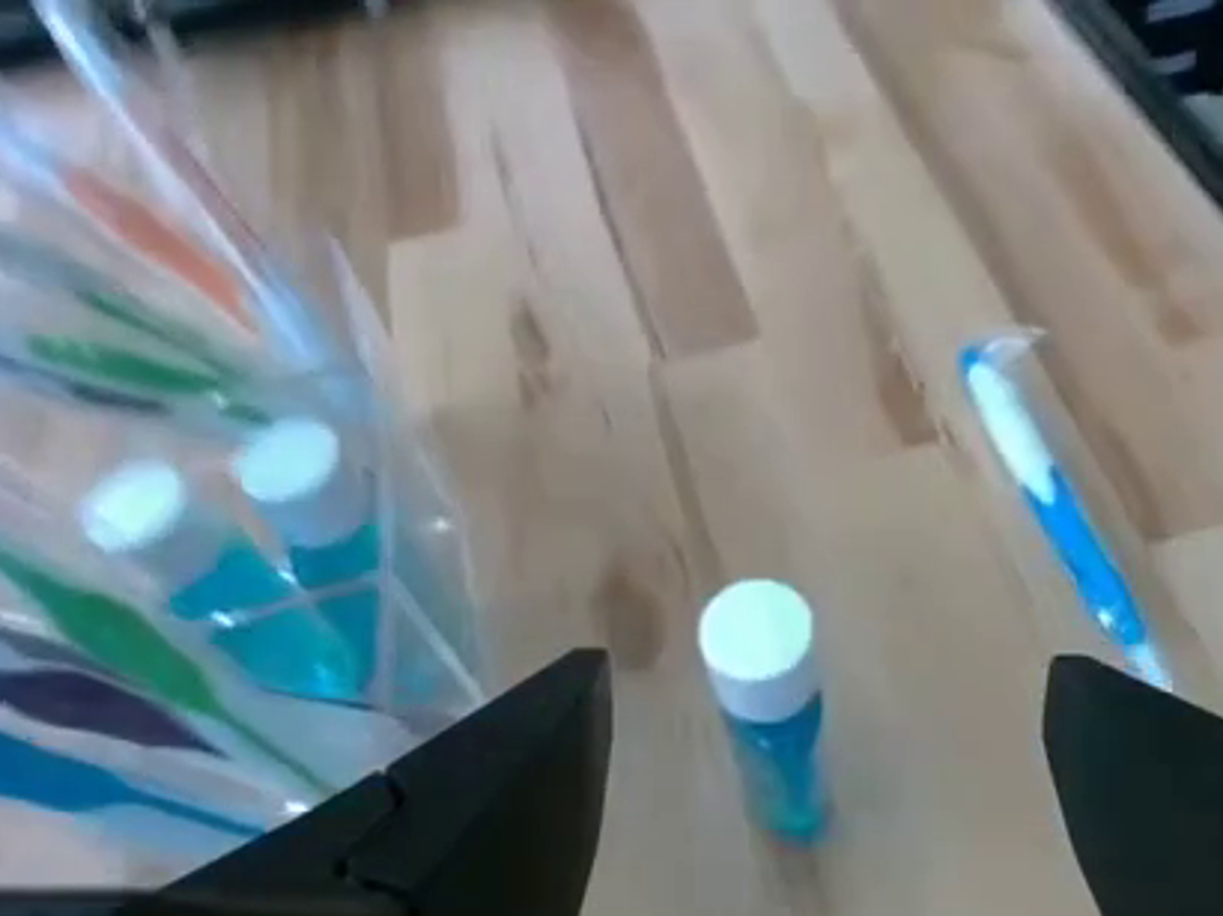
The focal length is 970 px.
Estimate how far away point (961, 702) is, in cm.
27.3
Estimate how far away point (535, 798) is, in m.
0.079
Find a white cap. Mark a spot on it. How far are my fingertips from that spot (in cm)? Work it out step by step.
Where the fingertips would meet: at (838, 714), depth: about 11.0 cm
White cap: at (759, 625), depth: about 19.1 cm
Forward = object depth - fingertip depth = 19.1 - 11.0 = 8.1 cm
Right of the fingertips: about -0.8 cm
Down from the fingertips: about -0.3 cm
Total distance = sqrt(forward^2 + right^2 + down^2) = sqrt(8.1^2 + (-0.8)^2 + (-0.3)^2) = 8.1 cm
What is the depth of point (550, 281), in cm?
37.9
